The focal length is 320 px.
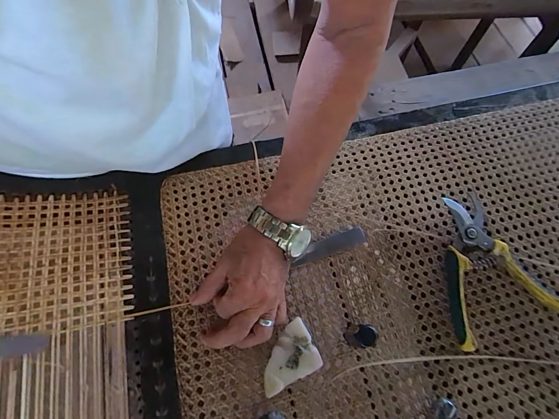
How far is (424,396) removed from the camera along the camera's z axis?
0.355m

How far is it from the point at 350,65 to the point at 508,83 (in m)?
0.597

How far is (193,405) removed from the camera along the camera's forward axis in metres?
0.366

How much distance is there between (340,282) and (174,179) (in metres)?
0.271

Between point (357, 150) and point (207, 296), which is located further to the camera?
point (357, 150)

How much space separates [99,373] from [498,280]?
0.494 meters

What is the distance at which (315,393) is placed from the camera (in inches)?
14.38

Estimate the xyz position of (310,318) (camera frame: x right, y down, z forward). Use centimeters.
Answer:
(3.8, 13.4, 39.3)

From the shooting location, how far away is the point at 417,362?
0.370 meters

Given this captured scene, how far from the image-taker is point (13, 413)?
333mm

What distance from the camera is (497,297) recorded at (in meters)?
0.389

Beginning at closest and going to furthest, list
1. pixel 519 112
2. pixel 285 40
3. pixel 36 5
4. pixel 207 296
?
pixel 36 5 → pixel 207 296 → pixel 519 112 → pixel 285 40

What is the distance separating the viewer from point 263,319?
1.183 ft

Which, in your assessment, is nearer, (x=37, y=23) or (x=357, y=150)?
(x=37, y=23)

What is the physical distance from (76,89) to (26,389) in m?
0.316

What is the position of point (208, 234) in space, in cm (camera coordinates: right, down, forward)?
(-9.5, 3.3, 43.2)

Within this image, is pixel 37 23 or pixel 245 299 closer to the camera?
pixel 37 23

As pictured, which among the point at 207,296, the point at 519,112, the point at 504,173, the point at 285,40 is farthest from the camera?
the point at 285,40

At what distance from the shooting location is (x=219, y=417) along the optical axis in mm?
360

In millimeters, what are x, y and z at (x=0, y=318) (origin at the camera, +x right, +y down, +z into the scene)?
(-298, 116, 354)

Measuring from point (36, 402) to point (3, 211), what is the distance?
0.221 m

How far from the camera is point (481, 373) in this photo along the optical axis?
14.28 inches

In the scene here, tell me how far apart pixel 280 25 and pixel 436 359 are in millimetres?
1718
